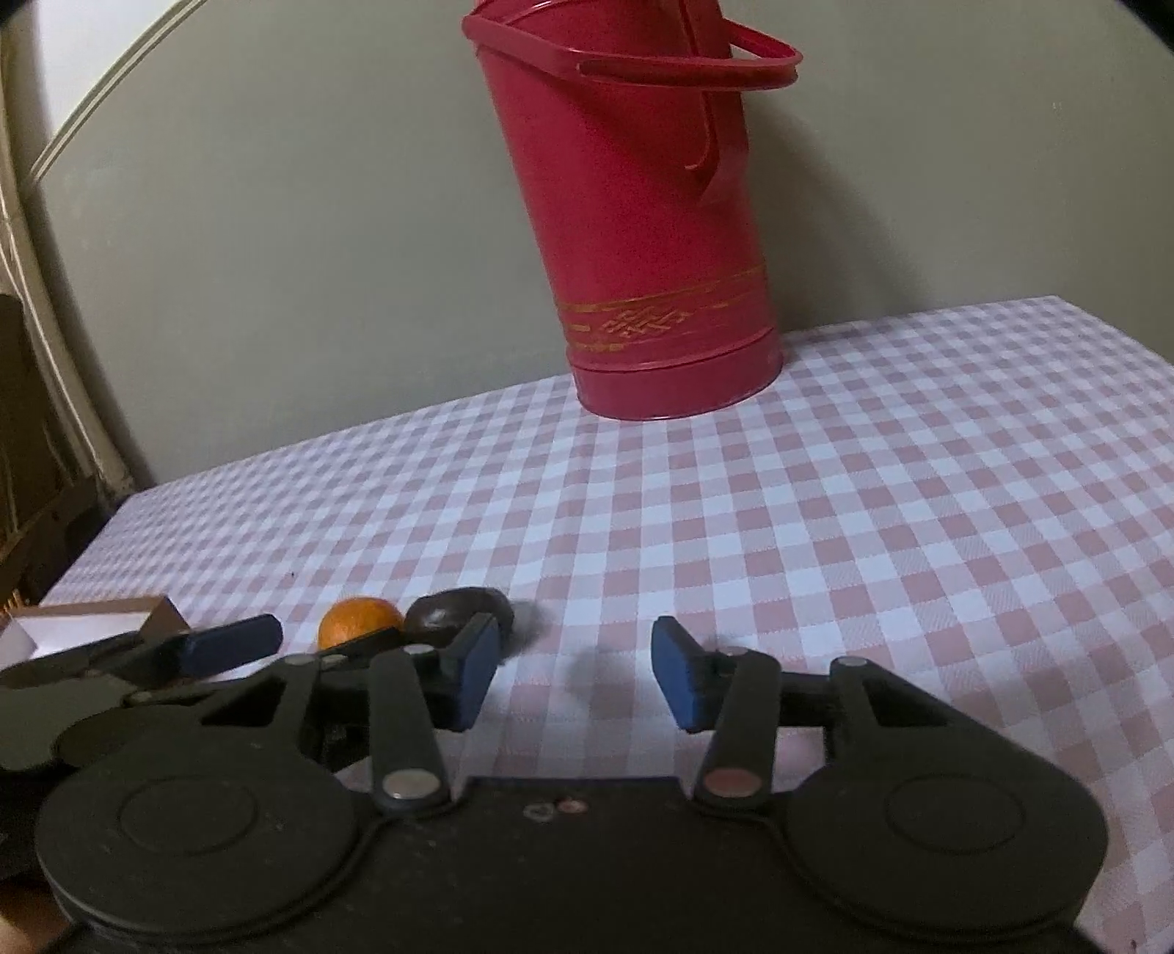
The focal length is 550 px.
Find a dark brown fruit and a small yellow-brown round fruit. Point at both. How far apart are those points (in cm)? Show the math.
Dark brown fruit: at (434, 621), depth ≈ 18.5 cm
Small yellow-brown round fruit: at (352, 617), depth ≈ 19.8 cm
Difference across the image ≈ 3.7 cm
Depth difference = 19.8 − 18.5 = 1.3 cm
Distance = √(difference across the image² + depth difference²) = √(3.7² + 1.3²) = 3.9 cm
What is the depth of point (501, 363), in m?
0.48
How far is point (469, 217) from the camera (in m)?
0.41
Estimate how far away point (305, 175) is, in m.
0.40
